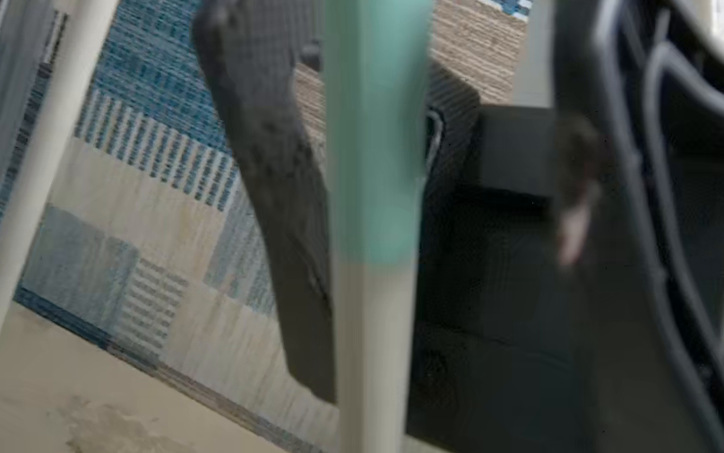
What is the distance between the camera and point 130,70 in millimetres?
687

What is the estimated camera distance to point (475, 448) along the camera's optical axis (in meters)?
0.11

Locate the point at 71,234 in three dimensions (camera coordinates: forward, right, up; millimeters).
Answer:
(743, -355, -6)

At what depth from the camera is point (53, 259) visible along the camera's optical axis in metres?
0.75

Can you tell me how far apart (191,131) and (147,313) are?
216mm

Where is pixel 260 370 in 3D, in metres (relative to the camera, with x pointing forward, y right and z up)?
(0.722, -0.120, -0.155)

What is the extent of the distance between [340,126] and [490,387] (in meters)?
0.08

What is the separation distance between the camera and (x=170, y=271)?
72.4 cm

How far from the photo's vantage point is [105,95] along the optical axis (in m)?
0.70

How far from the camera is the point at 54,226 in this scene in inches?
29.37

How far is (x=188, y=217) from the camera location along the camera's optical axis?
70.7 centimetres

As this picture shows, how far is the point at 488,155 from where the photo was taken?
130 mm

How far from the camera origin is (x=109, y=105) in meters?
0.70

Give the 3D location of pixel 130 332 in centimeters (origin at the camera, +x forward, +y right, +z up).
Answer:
(74.9, -28.3, -11.8)
